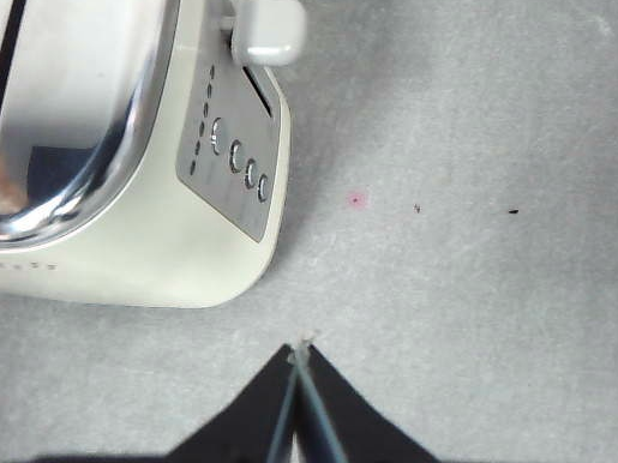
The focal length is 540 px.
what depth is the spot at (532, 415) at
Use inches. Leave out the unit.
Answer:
11.2
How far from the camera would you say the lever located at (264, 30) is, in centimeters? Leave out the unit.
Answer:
21.4
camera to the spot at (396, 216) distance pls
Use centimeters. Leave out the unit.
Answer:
32.4
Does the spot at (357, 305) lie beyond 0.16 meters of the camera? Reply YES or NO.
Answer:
YES
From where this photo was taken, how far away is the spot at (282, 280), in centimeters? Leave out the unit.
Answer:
32.9
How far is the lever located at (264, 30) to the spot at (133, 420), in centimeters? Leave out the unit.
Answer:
24.2
